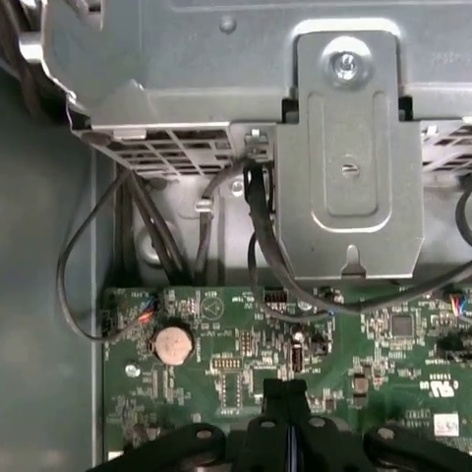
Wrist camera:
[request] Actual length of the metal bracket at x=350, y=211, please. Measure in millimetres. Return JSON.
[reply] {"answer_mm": 81}
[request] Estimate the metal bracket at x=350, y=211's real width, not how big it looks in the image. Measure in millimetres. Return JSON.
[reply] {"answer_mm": 48}
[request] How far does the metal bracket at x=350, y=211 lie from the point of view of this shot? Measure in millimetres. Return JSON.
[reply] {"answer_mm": 130}
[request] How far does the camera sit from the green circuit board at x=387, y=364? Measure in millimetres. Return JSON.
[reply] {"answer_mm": 209}
